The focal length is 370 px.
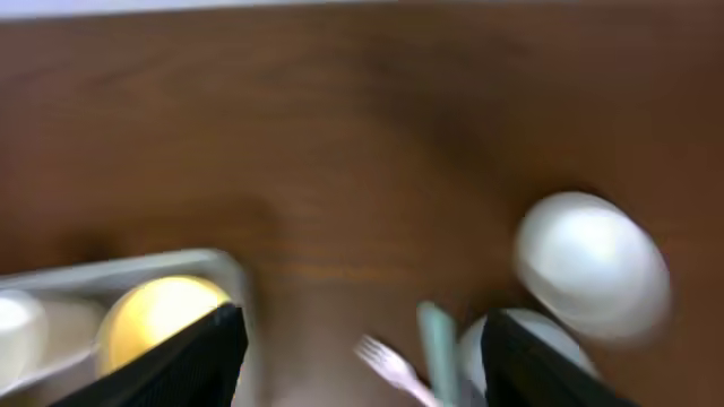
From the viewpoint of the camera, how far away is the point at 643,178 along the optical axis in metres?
0.41

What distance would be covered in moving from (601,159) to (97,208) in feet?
1.87

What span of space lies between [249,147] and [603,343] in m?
0.43

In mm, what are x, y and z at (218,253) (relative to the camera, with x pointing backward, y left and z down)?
(-396, 151, 56)

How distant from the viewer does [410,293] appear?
38.4cm

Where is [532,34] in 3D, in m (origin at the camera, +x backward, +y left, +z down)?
(-0.449, -0.214, -0.207)

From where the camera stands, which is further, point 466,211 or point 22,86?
point 22,86

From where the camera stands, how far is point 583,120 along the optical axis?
1.390ft

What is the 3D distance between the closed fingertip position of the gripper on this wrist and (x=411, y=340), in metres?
0.30

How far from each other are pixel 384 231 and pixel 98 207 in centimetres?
32.1

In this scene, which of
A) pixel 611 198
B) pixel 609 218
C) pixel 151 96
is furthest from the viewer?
pixel 151 96

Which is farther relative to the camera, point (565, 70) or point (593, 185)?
point (565, 70)

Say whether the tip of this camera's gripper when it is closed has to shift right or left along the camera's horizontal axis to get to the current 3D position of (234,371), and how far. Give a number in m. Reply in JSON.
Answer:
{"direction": "left", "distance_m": 0.031}

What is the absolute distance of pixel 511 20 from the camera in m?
0.45

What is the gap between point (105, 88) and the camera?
44.1 centimetres

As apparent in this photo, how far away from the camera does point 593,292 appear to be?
37.7 centimetres

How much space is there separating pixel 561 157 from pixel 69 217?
21.98 inches

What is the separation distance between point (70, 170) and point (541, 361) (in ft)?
1.68

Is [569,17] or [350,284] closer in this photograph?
[350,284]

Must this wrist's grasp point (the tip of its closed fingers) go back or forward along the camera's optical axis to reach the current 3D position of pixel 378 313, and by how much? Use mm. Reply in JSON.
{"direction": "forward", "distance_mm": 286}

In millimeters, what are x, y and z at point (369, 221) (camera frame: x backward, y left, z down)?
(-402, -12, 21)

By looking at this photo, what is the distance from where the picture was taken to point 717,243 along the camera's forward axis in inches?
15.33

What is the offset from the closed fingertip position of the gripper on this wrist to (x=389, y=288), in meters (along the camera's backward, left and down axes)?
(-0.291, -0.033, 0.056)

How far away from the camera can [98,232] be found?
40.3cm

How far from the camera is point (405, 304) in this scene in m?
0.38

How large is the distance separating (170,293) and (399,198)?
0.831 feet

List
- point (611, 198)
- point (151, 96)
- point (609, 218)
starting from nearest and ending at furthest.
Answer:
1. point (609, 218)
2. point (611, 198)
3. point (151, 96)
